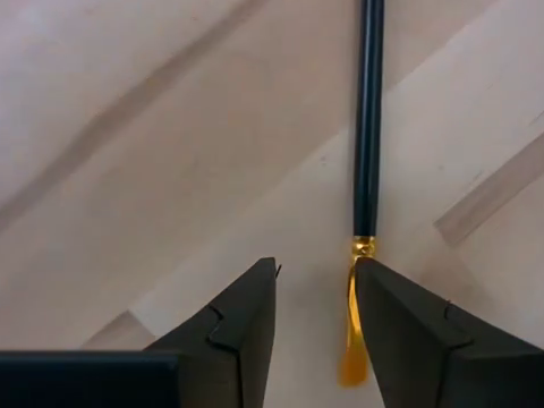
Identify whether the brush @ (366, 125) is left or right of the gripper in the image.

From what I can see, right.

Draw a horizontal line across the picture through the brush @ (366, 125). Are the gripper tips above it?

No.

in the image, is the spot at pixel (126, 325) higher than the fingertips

No.

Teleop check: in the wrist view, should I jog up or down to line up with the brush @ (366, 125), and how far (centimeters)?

The brush @ (366, 125) is 4.0 centimetres up.

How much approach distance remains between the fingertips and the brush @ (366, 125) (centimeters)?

Approx. 2.4 centimetres.

